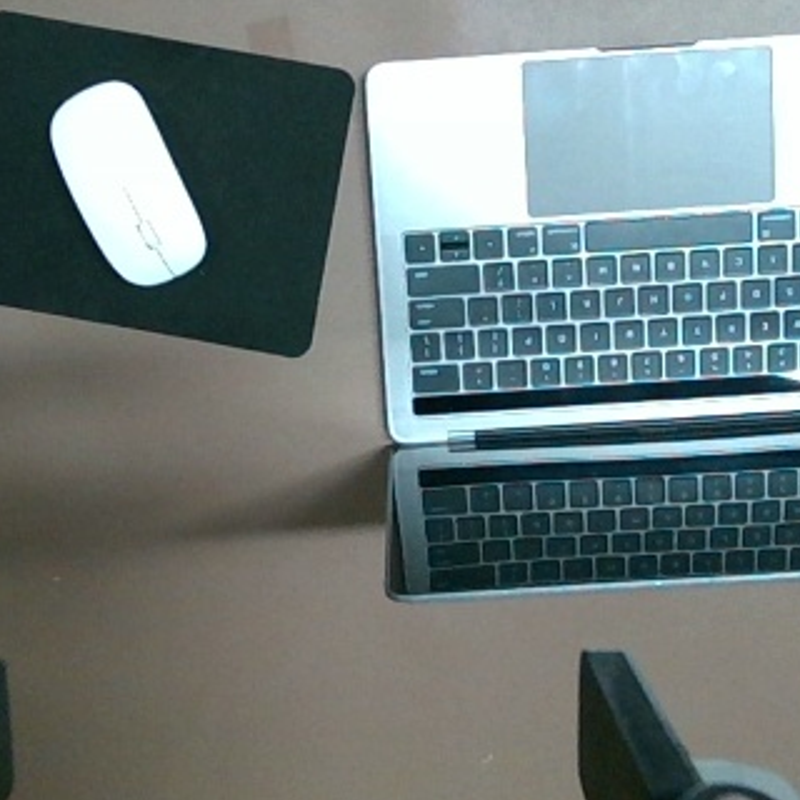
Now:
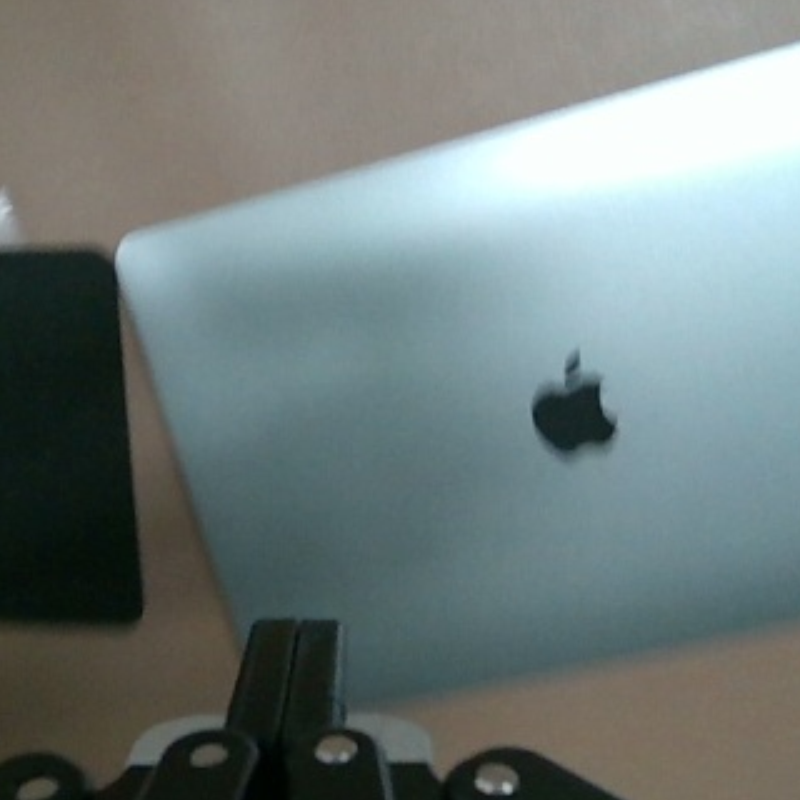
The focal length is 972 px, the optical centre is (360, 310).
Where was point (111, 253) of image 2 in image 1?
[358, 75]
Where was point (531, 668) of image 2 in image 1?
[587, 429]
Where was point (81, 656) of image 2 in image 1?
[256, 373]
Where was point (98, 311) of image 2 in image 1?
[334, 117]
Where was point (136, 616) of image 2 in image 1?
[305, 347]
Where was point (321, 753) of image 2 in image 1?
on the gripper
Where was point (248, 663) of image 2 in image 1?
on the gripper
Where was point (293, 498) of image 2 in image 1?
[448, 276]
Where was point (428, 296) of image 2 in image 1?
[575, 148]
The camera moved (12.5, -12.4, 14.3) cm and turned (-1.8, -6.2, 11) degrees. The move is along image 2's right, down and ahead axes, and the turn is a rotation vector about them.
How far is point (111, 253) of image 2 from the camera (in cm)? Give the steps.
In image 1: (358, 75)
Lens distortion: small
Corrected for the turn = (358, 75) rotated by (1.8, 6.2, -11) degrees = (415, 36)
Shift in x = 415 - 111 = 304 px
Pixels from centre = 415 - 360 = 55 px
Depth = (focal length · move right - pixels from centre · move ahead) / shift = (972 · 12.5 - 55 · 14.3) / 304 = (12150 - 786.5) / 304 = 11363.5 / 304 = 37.4 cm
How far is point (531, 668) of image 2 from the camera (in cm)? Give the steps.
In image 1: (587, 429)
Lens distortion: small
Corrected for the turn = (587, 429) rotated by (1.8, 6.2, -11) degrees = (716, 345)
Shift in y = 345 - 668 = -323 px
Pixels from centre = 345 - 310 = 35 px
Depth = (focal length · move down - pixels from centre · move ahead) / shift = (972 · (-12.4) - 35 · 14.3) / (-323) = (-12052.8 - 500.5) / (-323) = -12553.3 / (-323) = 38.9 cm
